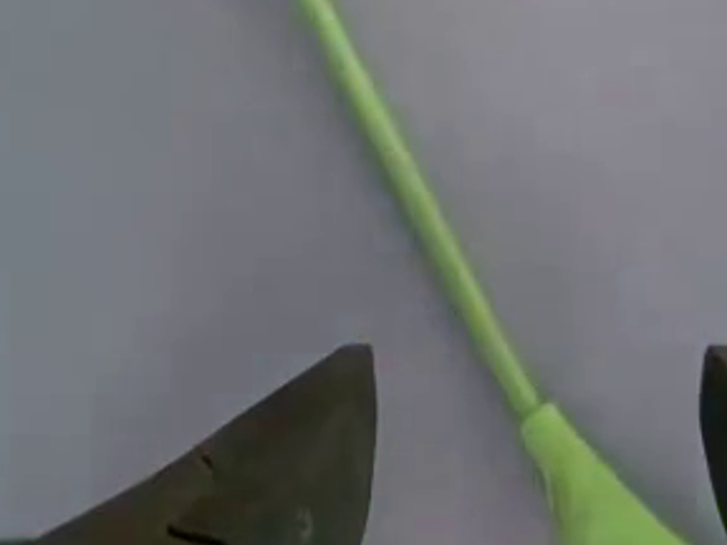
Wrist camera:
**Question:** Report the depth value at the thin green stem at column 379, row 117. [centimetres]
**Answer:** Around 12.7 centimetres.

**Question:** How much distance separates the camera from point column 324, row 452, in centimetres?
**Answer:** Close to 8.1 centimetres.

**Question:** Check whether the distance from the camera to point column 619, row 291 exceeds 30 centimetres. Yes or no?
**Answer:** No

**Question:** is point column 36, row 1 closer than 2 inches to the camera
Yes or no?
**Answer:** No

